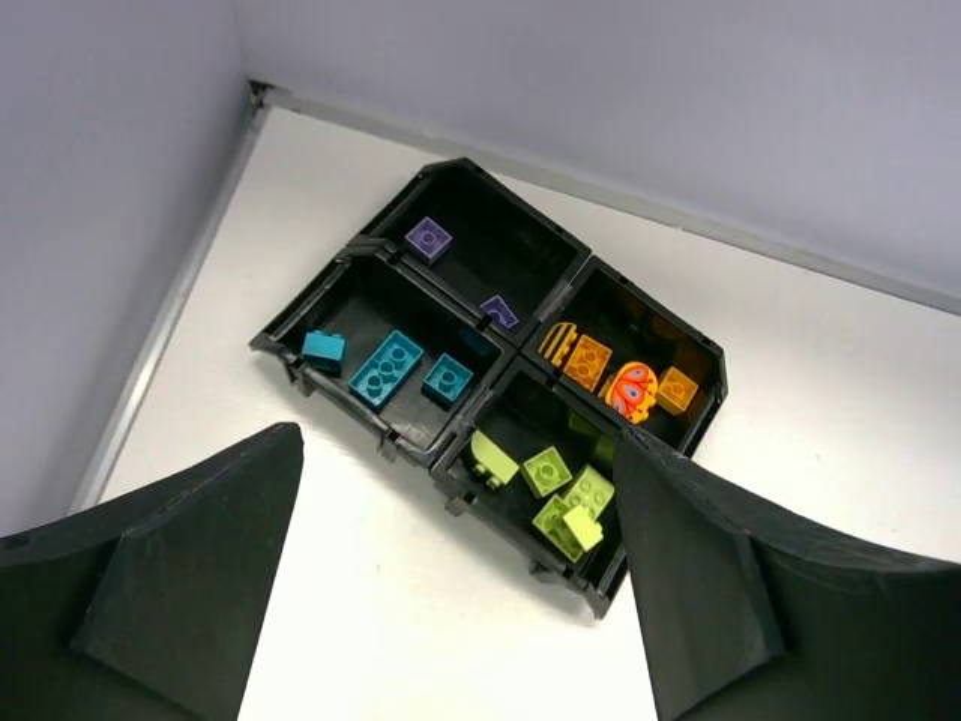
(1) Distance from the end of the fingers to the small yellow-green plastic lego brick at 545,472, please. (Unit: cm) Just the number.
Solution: 35.8
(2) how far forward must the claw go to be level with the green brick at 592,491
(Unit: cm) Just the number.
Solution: 15.4
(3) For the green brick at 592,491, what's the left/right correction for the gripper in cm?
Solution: 10.4 to the right
